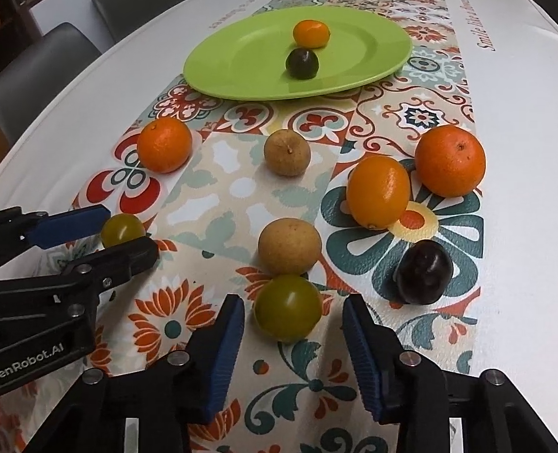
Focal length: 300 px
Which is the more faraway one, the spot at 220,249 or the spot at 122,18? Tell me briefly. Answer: The spot at 122,18 lies farther out.
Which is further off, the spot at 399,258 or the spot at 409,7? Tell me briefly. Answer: It would be the spot at 409,7.
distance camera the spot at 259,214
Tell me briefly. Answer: It's 6.6 inches away.
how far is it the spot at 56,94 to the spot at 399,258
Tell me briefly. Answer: Approximately 36.9 inches.
